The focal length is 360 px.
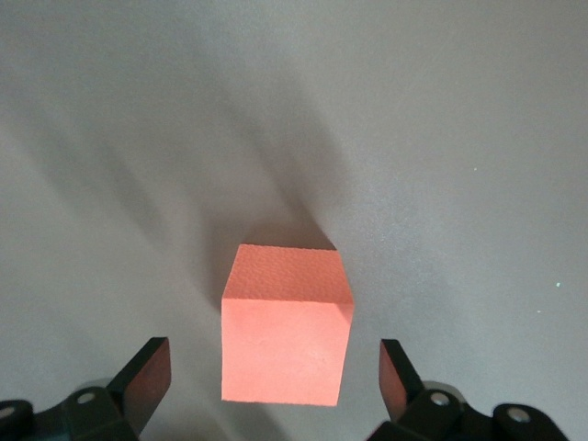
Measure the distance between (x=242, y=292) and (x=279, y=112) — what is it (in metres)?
0.10

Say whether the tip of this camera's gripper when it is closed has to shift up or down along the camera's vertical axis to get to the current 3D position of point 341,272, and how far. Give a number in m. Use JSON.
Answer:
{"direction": "up", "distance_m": 0.037}

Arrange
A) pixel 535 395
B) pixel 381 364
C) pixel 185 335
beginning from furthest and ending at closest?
pixel 535 395
pixel 185 335
pixel 381 364

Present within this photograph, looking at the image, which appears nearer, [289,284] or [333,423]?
[289,284]

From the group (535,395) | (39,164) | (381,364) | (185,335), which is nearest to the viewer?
(381,364)

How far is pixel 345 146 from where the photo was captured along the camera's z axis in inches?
7.79

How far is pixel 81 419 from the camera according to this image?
0.307 ft

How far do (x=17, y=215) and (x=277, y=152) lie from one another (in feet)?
0.51

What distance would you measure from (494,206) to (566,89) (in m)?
0.07

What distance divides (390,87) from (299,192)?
7.5cm

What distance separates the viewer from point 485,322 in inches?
9.40

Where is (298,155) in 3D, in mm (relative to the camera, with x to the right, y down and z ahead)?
(1, -38, 199)

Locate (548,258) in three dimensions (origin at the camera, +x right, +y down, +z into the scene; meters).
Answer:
(0.160, 0.022, 0.224)

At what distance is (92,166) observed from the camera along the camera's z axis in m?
0.20

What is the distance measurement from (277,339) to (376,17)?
0.17m

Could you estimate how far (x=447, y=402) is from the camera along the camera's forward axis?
4.03 inches

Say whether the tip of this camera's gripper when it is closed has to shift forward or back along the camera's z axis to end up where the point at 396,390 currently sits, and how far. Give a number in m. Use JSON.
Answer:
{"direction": "back", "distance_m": 0.039}

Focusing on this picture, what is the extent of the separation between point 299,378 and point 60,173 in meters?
0.17

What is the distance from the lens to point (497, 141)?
199mm

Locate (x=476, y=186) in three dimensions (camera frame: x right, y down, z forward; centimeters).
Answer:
(10.5, -2.2, 20.7)

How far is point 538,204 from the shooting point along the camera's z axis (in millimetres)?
212

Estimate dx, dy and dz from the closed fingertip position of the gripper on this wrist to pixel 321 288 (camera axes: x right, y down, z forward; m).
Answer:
(0.022, -0.031, 0.009)

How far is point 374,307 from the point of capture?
0.763 ft

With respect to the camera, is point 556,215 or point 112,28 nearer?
point 112,28

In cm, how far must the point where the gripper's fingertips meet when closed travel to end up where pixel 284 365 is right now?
1.1

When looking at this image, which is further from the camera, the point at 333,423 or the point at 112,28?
the point at 333,423

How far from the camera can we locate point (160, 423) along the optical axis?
0.857ft
